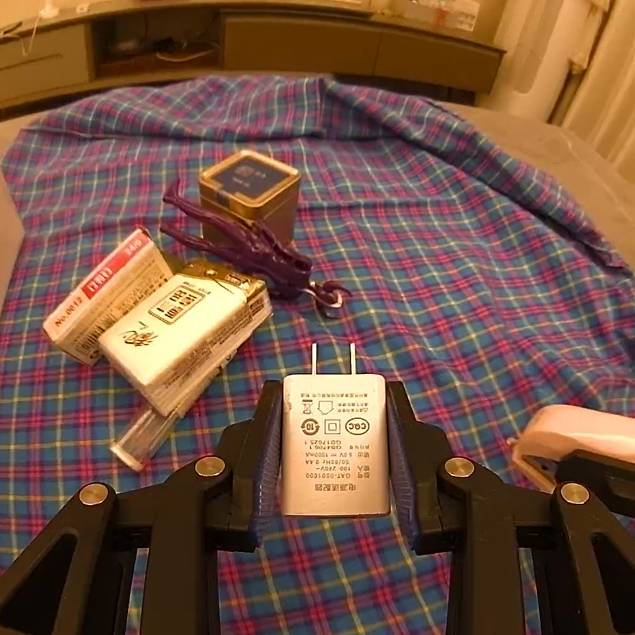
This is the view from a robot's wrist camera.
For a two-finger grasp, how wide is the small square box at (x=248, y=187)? 5.9 cm
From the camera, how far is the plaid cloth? 24.4 cm
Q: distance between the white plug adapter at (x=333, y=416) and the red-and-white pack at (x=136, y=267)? 11.7 cm
